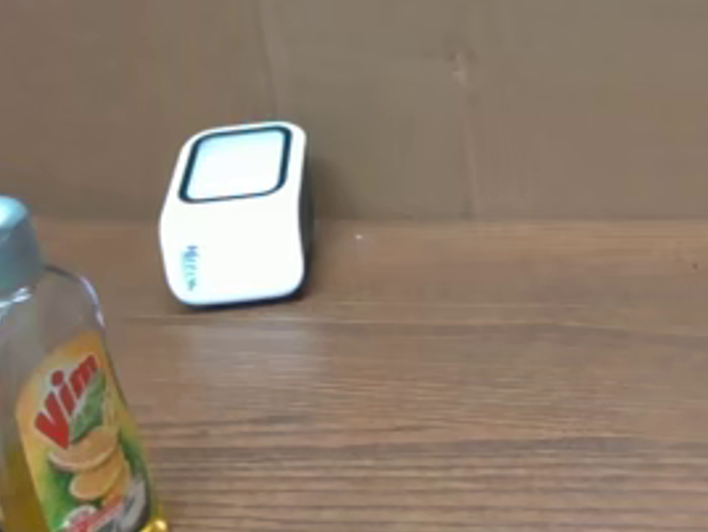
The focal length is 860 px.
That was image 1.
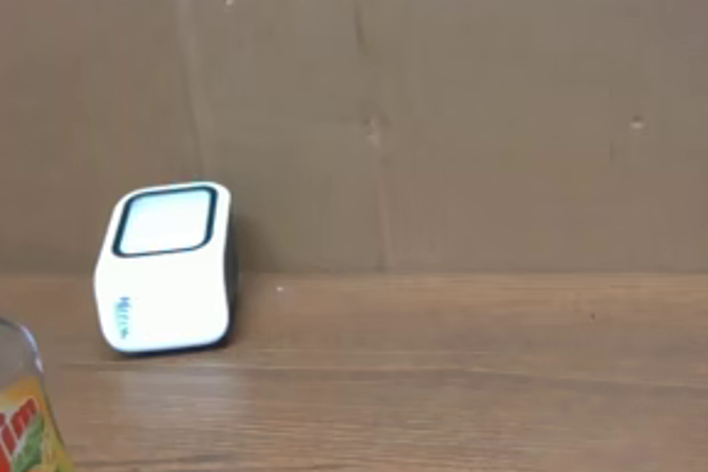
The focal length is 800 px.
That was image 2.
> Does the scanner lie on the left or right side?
left
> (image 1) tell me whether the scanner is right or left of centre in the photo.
left
